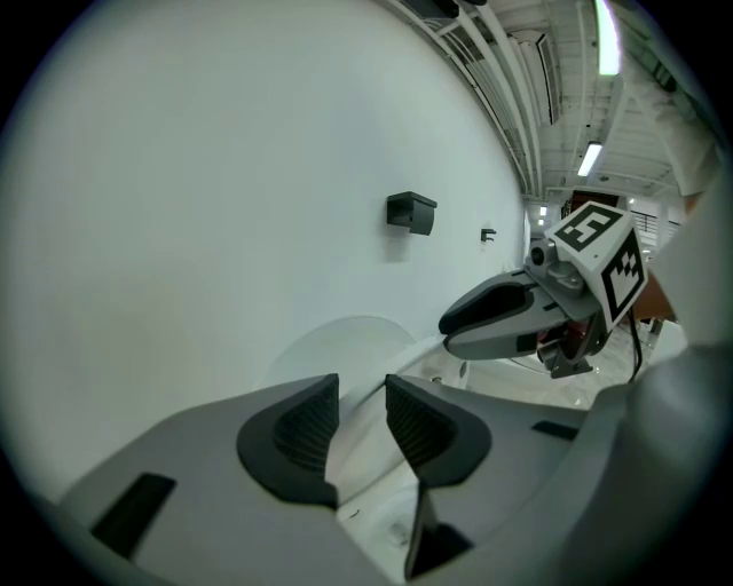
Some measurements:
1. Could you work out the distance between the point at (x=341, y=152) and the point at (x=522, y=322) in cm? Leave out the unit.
56.2
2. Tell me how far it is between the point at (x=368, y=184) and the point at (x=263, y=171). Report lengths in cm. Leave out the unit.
31.0
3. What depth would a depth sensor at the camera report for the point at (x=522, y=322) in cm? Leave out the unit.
10.9
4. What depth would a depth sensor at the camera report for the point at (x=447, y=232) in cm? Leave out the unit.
85.4
